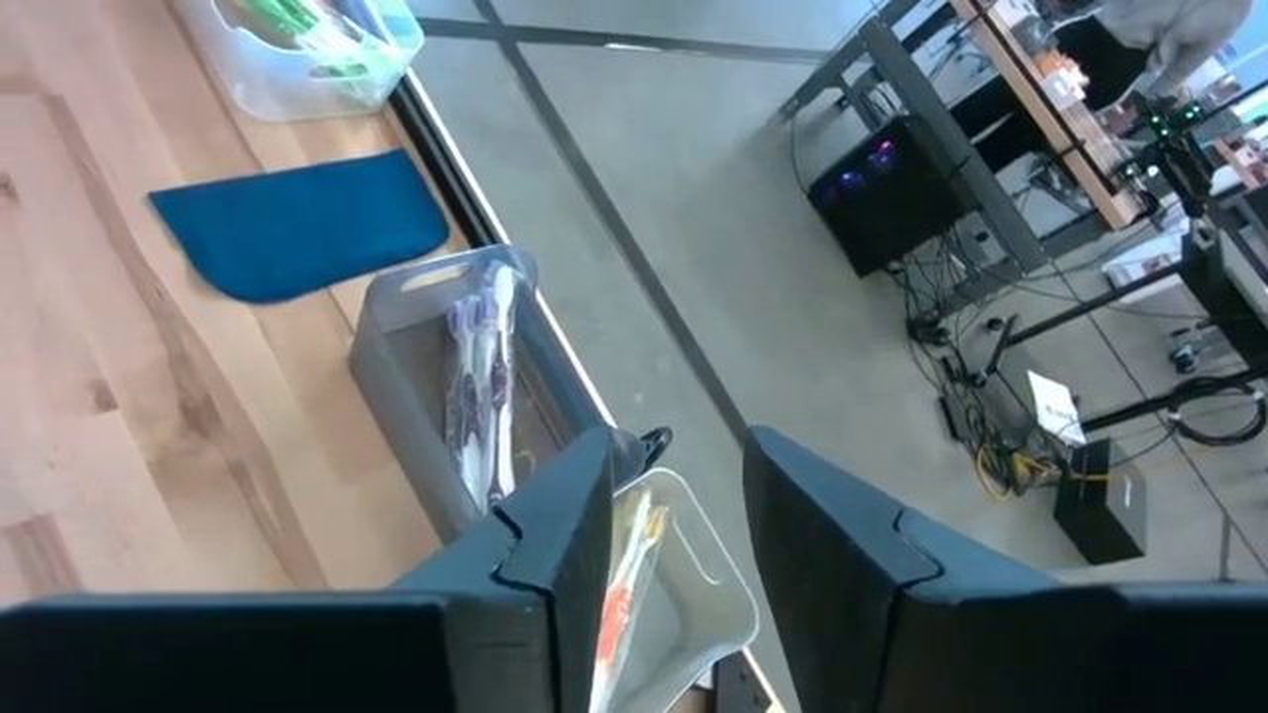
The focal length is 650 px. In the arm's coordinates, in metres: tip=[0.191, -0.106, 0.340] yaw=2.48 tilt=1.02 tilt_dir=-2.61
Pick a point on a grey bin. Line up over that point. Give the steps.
Grey bin: at (446, 377)
Going straight down, the gripper lands at: (329, 664)
Error right in the image ≈ 0.035 m
Error up in the image ≈ 0.194 m
Image right, in the arm's axes = (cos(yaw), sin(yaw)) = (cos(2.48), sin(2.48)) = (-0.789, 0.614)
Image up, in the arm's axes = (-sin(yaw), cos(yaw)) = (-0.614, -0.789)
Move = error right × image right + error up × image up = 0.035 × (-0.789, 0.614) + 0.194 × (-0.614, -0.789) = (-0.147, -0.132) m
Goal = tip + move = (0.191, -0.106) + (-0.147, -0.132) = (0.044, -0.238) m
Distance to move = √((-0.147)² + (-0.132)²) = 0.198 m
Lined up before the move (within 0.02 m)? 0.198 ≥ 0.02, so no
